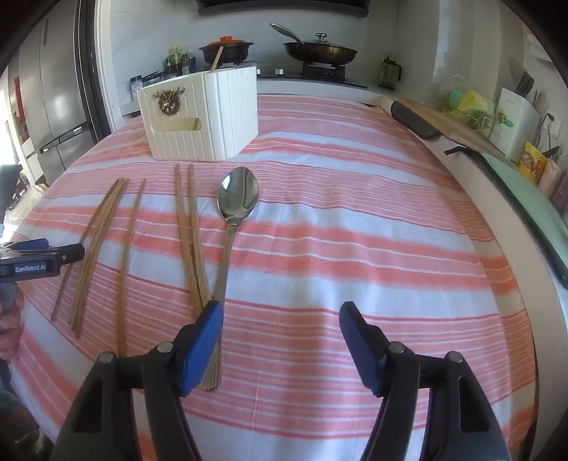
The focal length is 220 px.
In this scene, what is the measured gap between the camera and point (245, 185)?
0.202 m

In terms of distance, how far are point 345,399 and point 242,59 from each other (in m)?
1.143

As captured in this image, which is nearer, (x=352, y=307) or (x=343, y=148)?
(x=352, y=307)

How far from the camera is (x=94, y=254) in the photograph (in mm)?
164

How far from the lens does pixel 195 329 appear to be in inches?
3.26

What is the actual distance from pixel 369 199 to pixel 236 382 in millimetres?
212

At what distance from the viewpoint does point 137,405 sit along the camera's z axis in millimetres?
87

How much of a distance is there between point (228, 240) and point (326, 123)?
33.8 centimetres

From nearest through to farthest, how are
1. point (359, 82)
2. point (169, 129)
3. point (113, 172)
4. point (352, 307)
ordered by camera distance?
1. point (352, 307)
2. point (169, 129)
3. point (113, 172)
4. point (359, 82)

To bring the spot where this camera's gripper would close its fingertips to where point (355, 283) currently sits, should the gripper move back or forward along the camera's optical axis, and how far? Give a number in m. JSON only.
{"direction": "forward", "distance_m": 0.024}

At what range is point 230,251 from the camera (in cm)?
17.4

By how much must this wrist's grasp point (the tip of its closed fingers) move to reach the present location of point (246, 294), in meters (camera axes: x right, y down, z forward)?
(-0.025, -0.002, 0.020)

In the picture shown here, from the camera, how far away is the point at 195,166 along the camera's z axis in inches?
10.46

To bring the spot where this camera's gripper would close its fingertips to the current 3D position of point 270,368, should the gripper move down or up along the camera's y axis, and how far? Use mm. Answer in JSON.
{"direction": "down", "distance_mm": 37}

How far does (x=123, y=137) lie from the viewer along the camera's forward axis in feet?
1.327

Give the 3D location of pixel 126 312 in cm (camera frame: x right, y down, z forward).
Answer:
(-11.8, 5.2, 13.1)

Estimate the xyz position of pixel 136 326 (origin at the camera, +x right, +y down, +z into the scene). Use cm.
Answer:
(-10.5, 5.9, 12.5)

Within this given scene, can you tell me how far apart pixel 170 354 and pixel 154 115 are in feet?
1.021

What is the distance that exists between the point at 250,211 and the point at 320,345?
13.0 cm

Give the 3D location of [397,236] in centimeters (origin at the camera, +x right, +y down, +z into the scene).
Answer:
(11.2, -0.8, 18.7)

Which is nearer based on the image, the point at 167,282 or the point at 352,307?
the point at 352,307

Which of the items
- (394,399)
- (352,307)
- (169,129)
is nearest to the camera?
(394,399)

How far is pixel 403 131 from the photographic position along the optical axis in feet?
1.392

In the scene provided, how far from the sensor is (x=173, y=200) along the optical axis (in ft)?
0.716

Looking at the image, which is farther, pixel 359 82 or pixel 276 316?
pixel 359 82

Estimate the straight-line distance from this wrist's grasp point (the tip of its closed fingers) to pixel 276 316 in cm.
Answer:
1.4

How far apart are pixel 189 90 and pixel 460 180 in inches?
16.16
